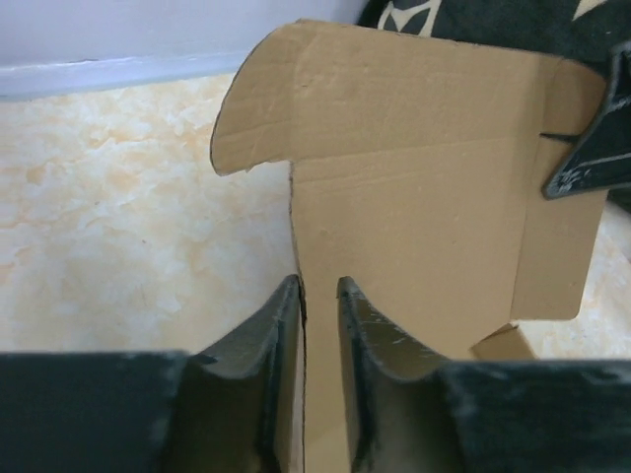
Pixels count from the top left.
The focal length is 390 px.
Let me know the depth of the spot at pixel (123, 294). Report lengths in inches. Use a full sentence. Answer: The z-distance from the camera to the spot at pixel (123, 294) is 13.2 inches.
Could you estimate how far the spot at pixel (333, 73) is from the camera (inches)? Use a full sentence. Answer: The scene depth at the spot at pixel (333, 73) is 6.1 inches.
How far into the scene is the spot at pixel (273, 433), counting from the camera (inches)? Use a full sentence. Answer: The estimated depth of the spot at pixel (273, 433) from the camera is 2.4 inches.
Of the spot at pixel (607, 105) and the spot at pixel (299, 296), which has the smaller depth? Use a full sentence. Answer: Between the spot at pixel (607, 105) and the spot at pixel (299, 296), the one more in the foreground is the spot at pixel (299, 296).
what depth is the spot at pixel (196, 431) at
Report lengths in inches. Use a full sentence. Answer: From the lens, the spot at pixel (196, 431) is about 1.4 inches away.
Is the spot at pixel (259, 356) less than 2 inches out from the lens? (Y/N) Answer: N
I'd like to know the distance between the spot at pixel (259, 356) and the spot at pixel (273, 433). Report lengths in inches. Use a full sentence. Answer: The direct distance between the spot at pixel (259, 356) and the spot at pixel (273, 433) works out to 0.7 inches.
